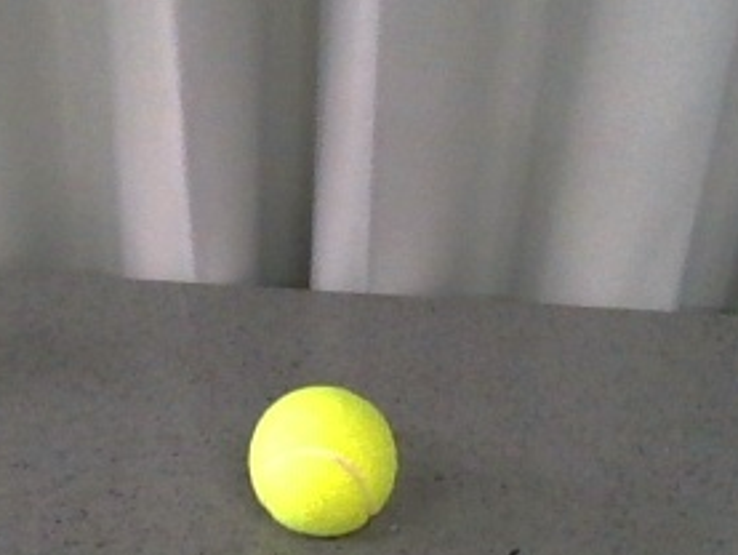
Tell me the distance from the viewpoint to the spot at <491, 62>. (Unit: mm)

Roughly 635 mm.

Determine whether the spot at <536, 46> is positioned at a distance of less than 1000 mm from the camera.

Yes.

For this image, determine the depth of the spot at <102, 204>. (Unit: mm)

Roughly 677 mm.

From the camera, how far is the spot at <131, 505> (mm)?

Roughly 495 mm.

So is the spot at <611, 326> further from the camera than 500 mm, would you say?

Yes.

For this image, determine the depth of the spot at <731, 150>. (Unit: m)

Roughly 0.667 m.

